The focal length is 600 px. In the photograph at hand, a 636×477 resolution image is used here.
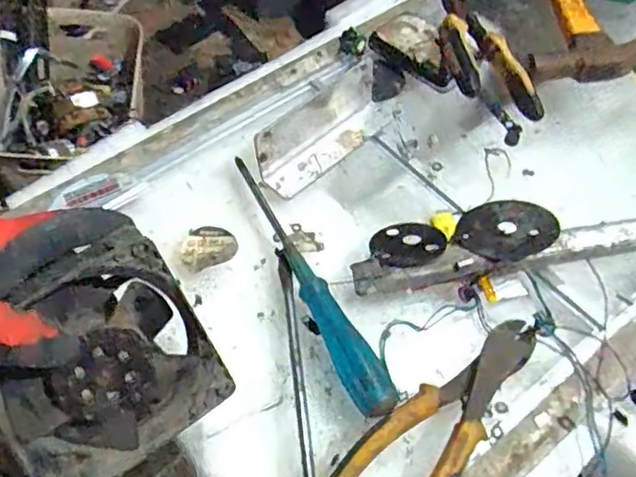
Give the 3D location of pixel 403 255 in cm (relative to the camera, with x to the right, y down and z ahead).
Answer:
(6.3, 1.2, 44.1)

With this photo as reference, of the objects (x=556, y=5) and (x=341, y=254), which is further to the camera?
(x=556, y=5)

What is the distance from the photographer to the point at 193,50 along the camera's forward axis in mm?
1066

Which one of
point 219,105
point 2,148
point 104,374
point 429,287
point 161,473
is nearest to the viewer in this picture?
point 104,374

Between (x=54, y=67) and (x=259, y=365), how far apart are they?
0.688 meters

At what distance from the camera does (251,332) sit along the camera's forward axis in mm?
430

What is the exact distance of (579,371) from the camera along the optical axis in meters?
0.397

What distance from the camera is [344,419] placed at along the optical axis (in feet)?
1.286

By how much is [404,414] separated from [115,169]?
0.321m

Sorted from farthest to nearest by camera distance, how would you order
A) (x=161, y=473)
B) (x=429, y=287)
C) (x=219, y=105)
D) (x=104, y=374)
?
(x=219, y=105)
(x=429, y=287)
(x=161, y=473)
(x=104, y=374)

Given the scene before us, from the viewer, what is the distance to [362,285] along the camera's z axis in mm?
420

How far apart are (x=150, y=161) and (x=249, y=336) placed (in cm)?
19.5

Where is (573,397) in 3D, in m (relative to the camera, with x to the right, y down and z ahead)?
(0.167, 0.104, 0.393)

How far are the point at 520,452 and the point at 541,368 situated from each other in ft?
0.205

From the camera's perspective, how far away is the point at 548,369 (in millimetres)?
408

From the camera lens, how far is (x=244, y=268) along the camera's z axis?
45.7cm

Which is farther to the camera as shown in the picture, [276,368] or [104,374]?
[276,368]

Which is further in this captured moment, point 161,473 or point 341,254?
point 341,254

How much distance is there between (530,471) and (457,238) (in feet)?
0.539

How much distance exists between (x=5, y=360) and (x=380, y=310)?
0.242m

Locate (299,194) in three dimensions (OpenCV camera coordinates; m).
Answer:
(-0.015, -0.036, 0.498)

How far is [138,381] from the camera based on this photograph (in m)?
0.355

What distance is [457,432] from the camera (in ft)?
1.214
